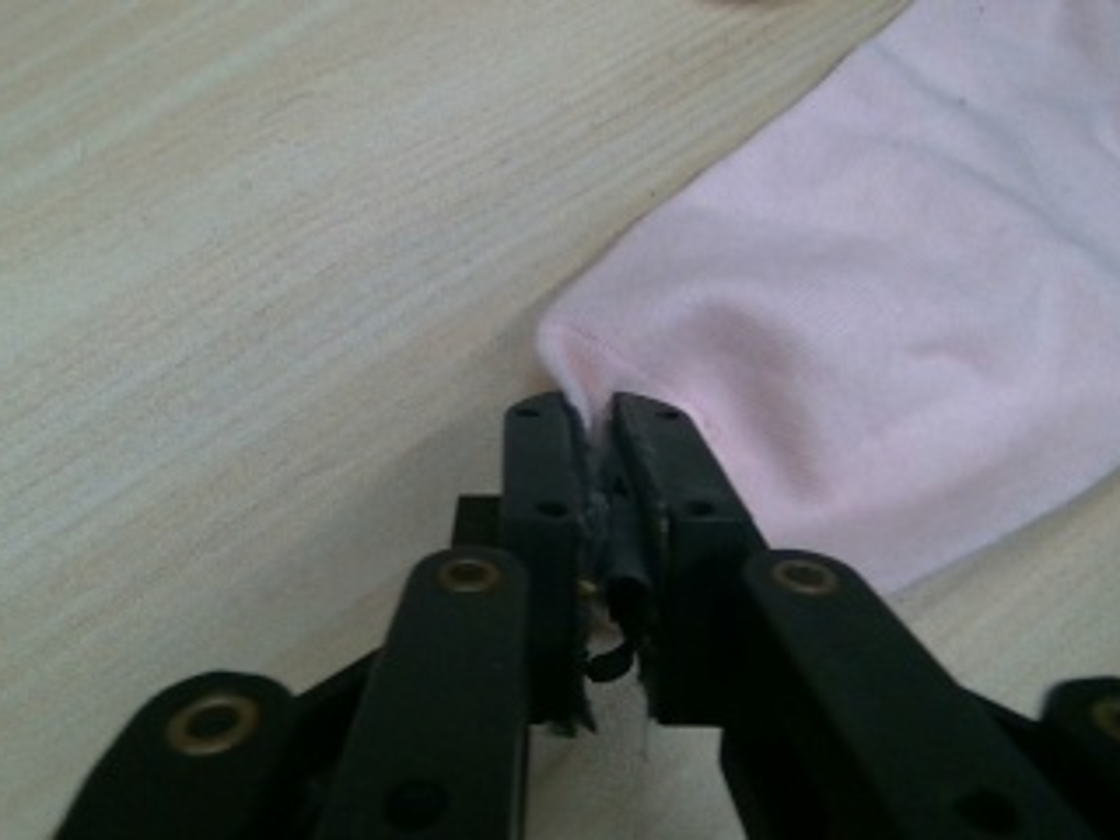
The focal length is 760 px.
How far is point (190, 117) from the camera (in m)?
0.124
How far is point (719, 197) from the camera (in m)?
0.124
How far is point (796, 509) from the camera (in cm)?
10.1
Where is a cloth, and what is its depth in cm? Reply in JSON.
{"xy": [936, 302], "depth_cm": 11.0}
